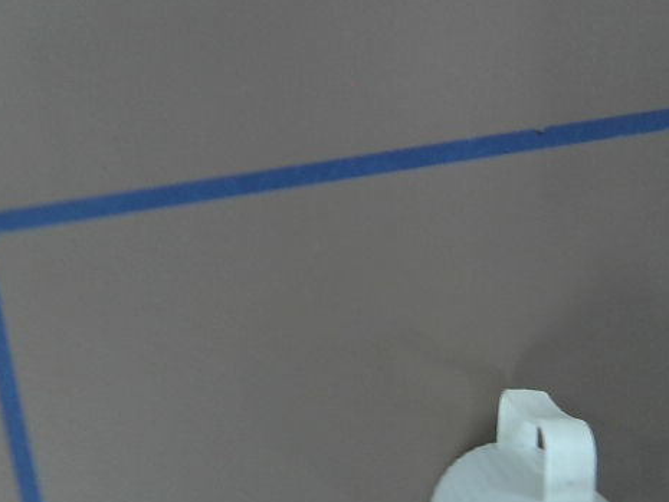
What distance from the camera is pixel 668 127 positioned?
312mm

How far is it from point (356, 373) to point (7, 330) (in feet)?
0.53

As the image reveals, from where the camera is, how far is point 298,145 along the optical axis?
314mm

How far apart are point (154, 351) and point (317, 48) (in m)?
0.16

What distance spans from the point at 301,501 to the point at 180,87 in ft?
0.66

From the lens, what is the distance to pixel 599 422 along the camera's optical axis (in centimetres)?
31.4

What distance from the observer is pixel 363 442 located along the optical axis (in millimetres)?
315

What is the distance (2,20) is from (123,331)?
0.15m

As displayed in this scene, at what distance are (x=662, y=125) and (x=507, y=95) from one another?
0.248ft

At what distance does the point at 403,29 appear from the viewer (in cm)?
31.3

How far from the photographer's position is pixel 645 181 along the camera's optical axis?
313 millimetres

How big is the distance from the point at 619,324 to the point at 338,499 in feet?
0.52

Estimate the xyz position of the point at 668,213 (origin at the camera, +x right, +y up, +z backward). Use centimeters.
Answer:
(16.0, 1.8, -31.3)

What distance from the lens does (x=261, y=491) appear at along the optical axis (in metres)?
0.32

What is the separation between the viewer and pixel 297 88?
1.030 feet

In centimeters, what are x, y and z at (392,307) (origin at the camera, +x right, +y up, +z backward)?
(2.7, -2.7, -31.5)

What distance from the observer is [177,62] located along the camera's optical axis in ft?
1.03

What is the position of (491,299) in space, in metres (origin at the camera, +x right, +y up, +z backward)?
(0.075, -0.023, -0.314)
